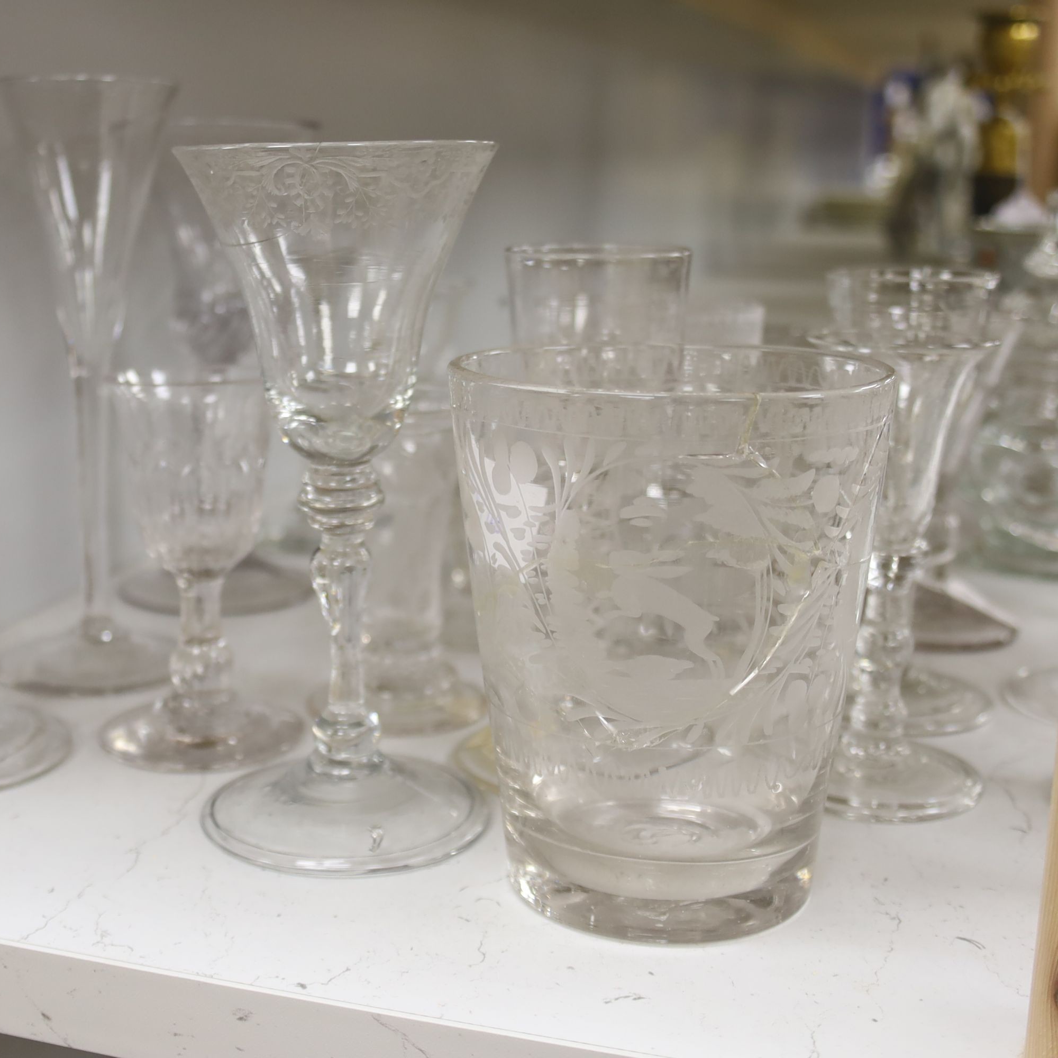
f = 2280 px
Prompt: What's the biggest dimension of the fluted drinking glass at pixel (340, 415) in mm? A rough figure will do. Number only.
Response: 158

